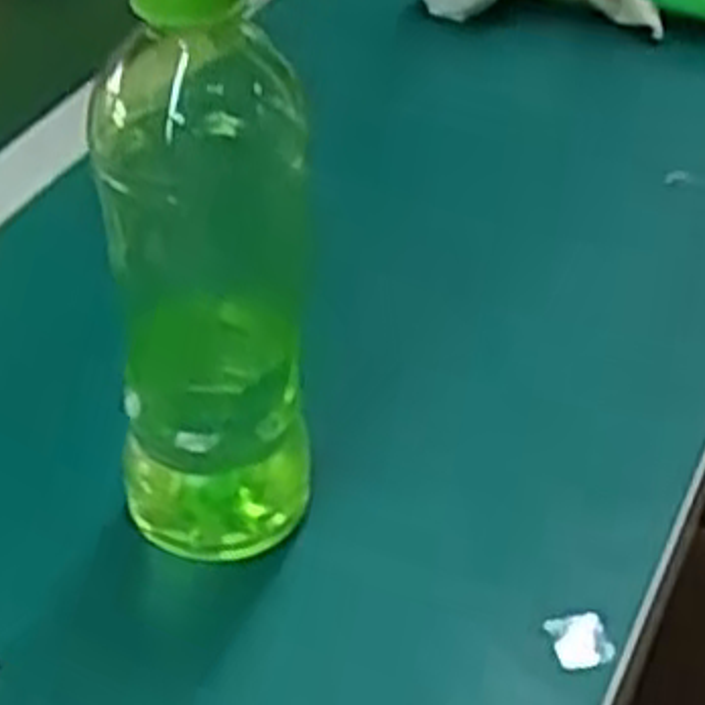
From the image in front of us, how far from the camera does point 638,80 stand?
86.1cm

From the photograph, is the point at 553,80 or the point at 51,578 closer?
the point at 51,578

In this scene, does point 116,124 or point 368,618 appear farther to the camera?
point 368,618

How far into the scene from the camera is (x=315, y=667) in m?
0.467

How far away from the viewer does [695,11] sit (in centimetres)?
83.1

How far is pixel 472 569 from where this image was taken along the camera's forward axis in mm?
495

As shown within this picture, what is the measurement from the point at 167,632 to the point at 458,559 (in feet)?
0.350

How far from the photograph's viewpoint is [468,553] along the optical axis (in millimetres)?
504

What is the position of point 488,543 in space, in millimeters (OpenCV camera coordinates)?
(50, 70, 512)

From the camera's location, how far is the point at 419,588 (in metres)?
0.485

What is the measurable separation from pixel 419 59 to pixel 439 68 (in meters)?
0.016

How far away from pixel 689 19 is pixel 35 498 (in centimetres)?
51.3

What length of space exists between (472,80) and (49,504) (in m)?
0.508

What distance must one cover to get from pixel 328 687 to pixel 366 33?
1.645 ft

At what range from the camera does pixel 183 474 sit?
0.470 meters

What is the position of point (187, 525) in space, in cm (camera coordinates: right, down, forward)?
(-5.7, 6.0, 48.3)

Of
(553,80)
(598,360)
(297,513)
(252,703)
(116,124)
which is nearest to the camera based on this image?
(116,124)

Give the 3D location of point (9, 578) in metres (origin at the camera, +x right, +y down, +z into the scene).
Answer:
(-0.125, 0.082, 0.496)

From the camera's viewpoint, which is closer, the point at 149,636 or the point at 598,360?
the point at 149,636

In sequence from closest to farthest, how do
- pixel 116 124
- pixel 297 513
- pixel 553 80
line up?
pixel 116 124, pixel 297 513, pixel 553 80

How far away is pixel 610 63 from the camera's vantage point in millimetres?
862

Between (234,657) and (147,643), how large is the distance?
1.23 inches

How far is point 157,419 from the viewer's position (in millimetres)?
461
